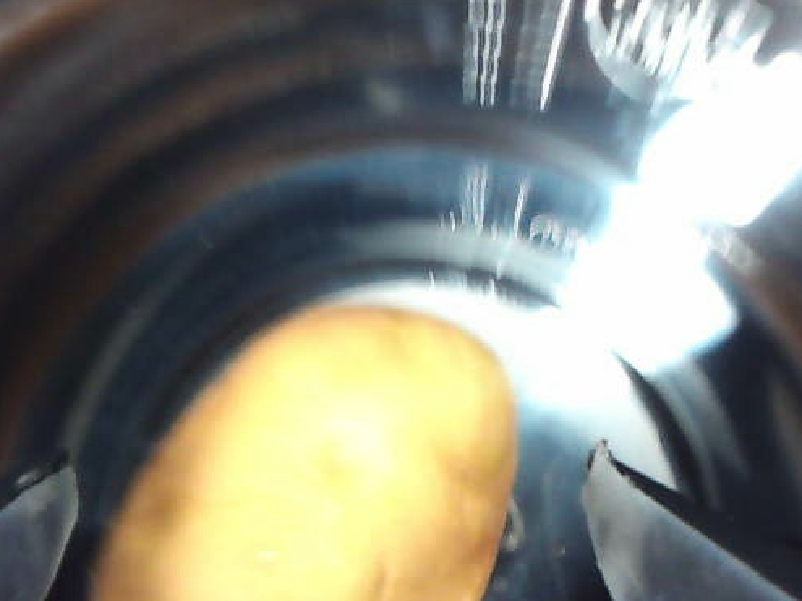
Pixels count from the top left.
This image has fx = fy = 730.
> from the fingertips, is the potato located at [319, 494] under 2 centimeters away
No.
